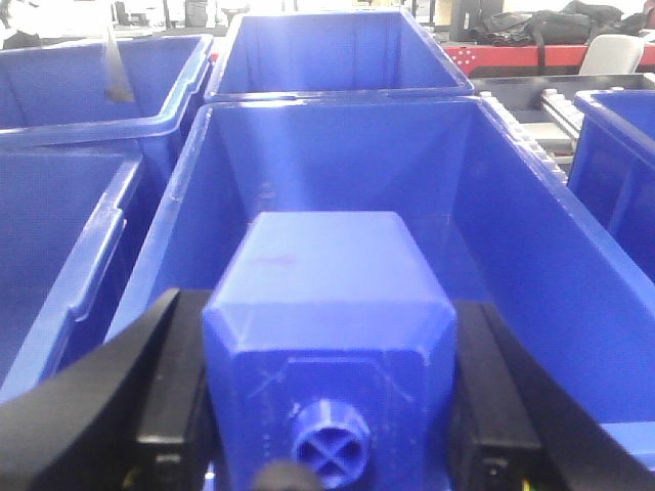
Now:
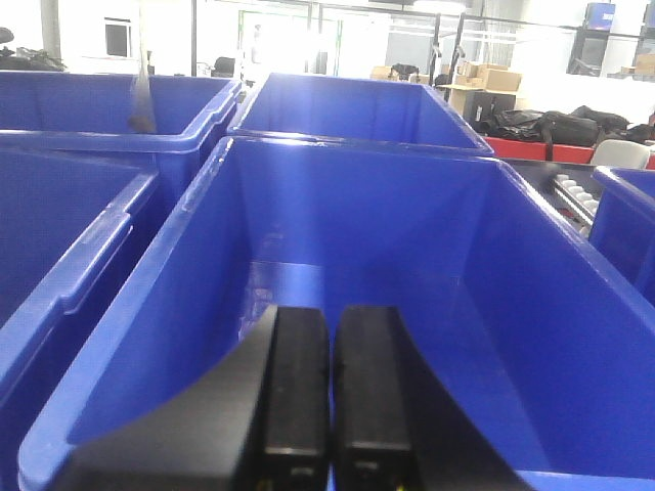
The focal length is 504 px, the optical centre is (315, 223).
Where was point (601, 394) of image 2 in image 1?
[578, 329]
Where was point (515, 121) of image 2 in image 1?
[504, 25]
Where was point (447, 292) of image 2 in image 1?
[438, 232]
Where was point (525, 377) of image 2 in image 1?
[513, 312]
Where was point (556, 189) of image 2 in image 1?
[544, 105]
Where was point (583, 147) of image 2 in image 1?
[576, 45]
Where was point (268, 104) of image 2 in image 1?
[245, 55]
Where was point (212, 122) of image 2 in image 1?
[188, 92]
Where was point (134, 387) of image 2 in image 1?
hidden
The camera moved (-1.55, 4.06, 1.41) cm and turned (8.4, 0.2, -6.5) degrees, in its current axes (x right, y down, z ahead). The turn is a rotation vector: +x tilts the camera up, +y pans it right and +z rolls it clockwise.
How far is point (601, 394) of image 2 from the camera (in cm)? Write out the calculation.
In image 1: (578, 329)
Lens distortion: small
Corrected for the turn = (578, 329) rotated by (-8.4, -0.2, 6.5) degrees = (570, 440)
Shift in y = 440 - 394 = 46 px
Pixels from centre = 440 - 223 = 217 px
Depth = (focal length * move down - pixels from centre * move ahead) / shift = (504 * 4.06 - 217 * 1.41) / 46 = (2046.24 - 305.97) / 46 = 1740.27 / 46 = 37.8 cm
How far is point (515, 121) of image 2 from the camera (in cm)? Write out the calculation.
In image 1: (504, 25)
Lens distortion: small
Corrected for the turn = (504, 25) rotated by (-8.4, -0.2, 6.5) degrees = (510, 127)
Shift in y = 127 - 121 = 6 px, too small to triangulate
Estimated depth: about 260.8 cm
